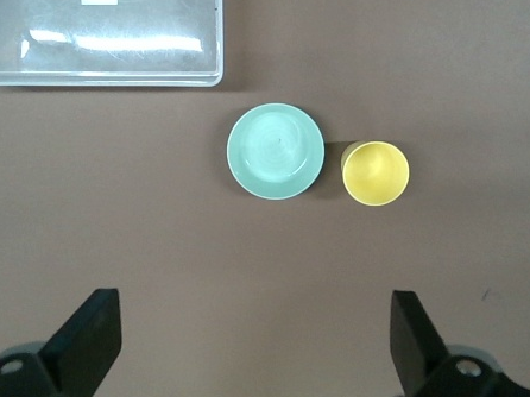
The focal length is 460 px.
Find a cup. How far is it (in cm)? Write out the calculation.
Position in the image: (373, 165)
Endpoints: (342, 173), (409, 173)
Size in the image = 409 - 342 = 67 px
Physical size ≈ 7.9 cm
Depth = focal length · physical size / size in the image = 460 · 7.9 / 67 = 54.2 cm
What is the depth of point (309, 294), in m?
0.63
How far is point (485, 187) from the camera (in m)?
0.62
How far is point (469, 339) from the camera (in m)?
0.65
